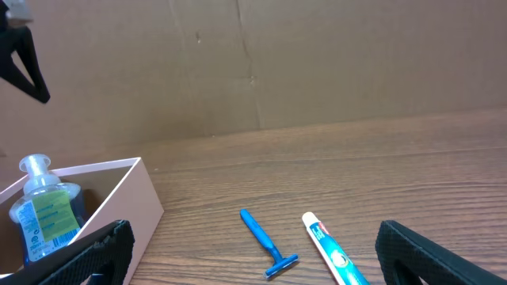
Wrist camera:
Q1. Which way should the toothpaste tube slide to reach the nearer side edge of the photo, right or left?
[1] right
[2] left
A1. 1

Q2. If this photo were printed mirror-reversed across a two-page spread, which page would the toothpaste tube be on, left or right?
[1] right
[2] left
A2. 2

